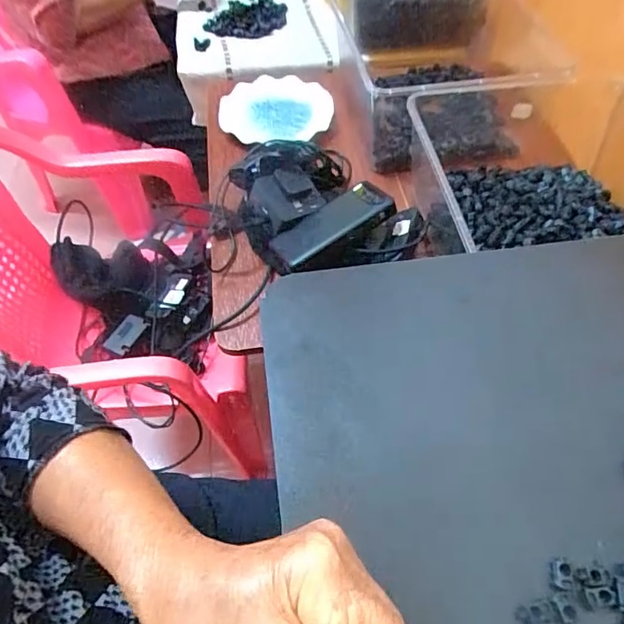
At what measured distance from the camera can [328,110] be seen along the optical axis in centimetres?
84.8

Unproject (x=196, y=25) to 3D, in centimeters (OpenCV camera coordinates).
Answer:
(-25.7, -64.1, 112.1)

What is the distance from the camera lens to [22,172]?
56.08 inches

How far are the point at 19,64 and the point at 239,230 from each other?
2.612 ft

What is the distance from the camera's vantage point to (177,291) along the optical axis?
2.759 ft

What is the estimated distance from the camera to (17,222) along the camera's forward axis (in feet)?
2.59

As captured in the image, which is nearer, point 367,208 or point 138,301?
point 367,208

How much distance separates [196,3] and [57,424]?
3.975ft

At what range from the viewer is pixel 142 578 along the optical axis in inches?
7.70

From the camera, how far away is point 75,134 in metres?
1.21

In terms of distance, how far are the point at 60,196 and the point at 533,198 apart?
52.20 inches

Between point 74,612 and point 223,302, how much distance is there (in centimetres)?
40.2

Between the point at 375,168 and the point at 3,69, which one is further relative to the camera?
the point at 3,69

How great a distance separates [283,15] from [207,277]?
64.8cm

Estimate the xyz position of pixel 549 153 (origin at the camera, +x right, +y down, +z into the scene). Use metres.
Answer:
(0.364, -0.241, 0.735)

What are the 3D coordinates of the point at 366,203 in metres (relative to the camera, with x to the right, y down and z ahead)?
(0.069, -0.136, 0.610)

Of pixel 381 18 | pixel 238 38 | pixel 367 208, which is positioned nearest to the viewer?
pixel 367 208

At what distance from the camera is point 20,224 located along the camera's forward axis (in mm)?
794

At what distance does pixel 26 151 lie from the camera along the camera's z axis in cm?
79.4

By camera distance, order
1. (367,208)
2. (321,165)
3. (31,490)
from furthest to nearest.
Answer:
(321,165)
(367,208)
(31,490)

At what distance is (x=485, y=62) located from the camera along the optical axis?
1.03m

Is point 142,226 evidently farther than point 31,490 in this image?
Yes

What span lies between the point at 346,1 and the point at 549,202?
555mm
